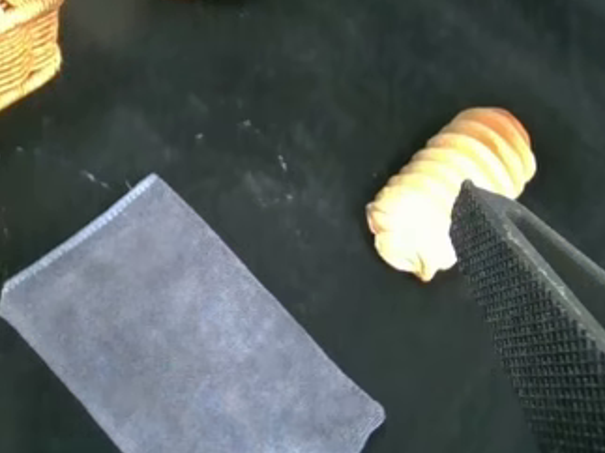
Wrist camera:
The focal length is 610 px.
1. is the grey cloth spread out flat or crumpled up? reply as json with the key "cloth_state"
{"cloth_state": "spread out flat"}
2. Could you work out the distance between the cloth at (191, 367) and pixel (368, 322)? Tell me briefly.
11.1 centimeters
3. distance camera the cloth at (191, 367)
Tell me briefly.
I'd estimate 29.2 centimeters.
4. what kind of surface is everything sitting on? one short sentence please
everything is on a dark, blackish surface with some pale smudges and specks.
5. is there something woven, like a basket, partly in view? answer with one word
yes
